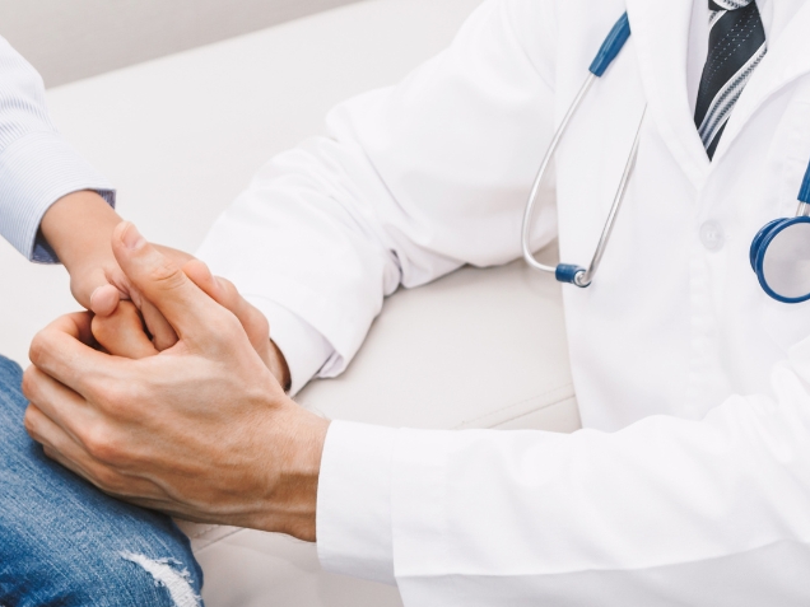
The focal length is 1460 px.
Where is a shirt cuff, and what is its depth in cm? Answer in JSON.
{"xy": [355, 502], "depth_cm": 60.4}
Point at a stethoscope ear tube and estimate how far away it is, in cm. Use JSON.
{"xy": [558, 139], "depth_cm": 71.9}
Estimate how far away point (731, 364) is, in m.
0.646
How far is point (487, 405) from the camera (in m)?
0.766
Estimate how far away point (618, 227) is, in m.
0.696
